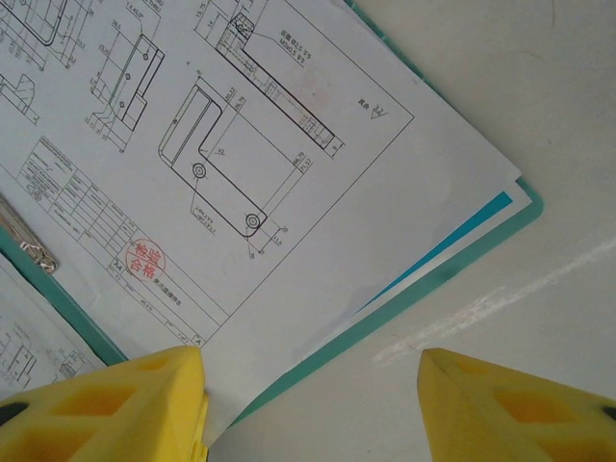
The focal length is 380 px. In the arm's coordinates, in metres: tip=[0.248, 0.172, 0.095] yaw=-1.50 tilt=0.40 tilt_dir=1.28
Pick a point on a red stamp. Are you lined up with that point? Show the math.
Red stamp: pixel (146, 260)
Spot straight below the gripper: (378, 255)
Gap right in the image ≈ -0.132 m
Gap up in the image ≈ -0.023 m
Image right, in the arm's axes = (cos(yaw), sin(yaw)) = (cos(-1.50), sin(-1.50)) = (0.071, -0.997)
Image up, in the arm's axes = (-sin(yaw), cos(yaw)) = (0.997, 0.071)
Move = gap right × image right + gap up × image up = -0.132 × (0.071, -0.997) + (-0.023) × (0.997, 0.071) = (-0.032, 0.130) m
Target = tip + move = (0.248, 0.172) + (-0.032, 0.130) = (0.216, 0.302) m
Distance to move = √((-0.032)² + 0.130²) = 0.134 m
Lined up (within 0.02 m)? 0.134 ≥ 0.02, so no
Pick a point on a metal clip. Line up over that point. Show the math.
Metal clip: pixel (15, 226)
Spot straight below the gripper: (378, 255)
Gap right in the image ≈ -0.243 m
Gap up in the image ≈ -0.016 m (measured parallel to the ground, though from here the point appears above the landing spot)
Image right, in the arm's axes = (cos(yaw), sin(yaw)) = (cos(-1.50), sin(-1.50)) = (0.071, -0.997)
Image up, in the arm's axes = (-sin(yaw), cos(yaw)) = (0.997, 0.071)
Move = gap right × image right + gap up × image up = -0.243 × (0.071, -0.997) + (-0.016) × (0.997, 0.071) = (-0.033, 0.241) m
Target = tip + move = (0.248, 0.172) + (-0.033, 0.241) = (0.215, 0.413) m
Distance to move = √((-0.033)² + 0.241²) = 0.243 m
Lined up before the move (within 0.02 m)? 0.243 ≥ 0.02, so no
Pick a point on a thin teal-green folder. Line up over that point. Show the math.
Thin teal-green folder: pixel (45, 284)
Spot straight below the gripper: (378, 255)
Gap right in the image ≈ -0.231 m
Gap up in the image ≈ -0.058 m
Image right, in the arm's axes = (cos(yaw), sin(yaw)) = (cos(-1.50), sin(-1.50)) = (0.071, -0.997)
Image up, in the arm's axes = (-sin(yaw), cos(yaw)) = (0.997, 0.071)
Move = gap right × image right + gap up × image up = -0.231 × (0.071, -0.997) + (-0.058) × (0.997, 0.071) = (-0.074, 0.226) m
Target = tip + move = (0.248, 0.172) + (-0.074, 0.226) = (0.174, 0.398) m
Distance to move = √((-0.074)² + 0.226²) = 0.238 m
Lined up before the move (within 0.02 m)? 0.238 ≥ 0.02, so no
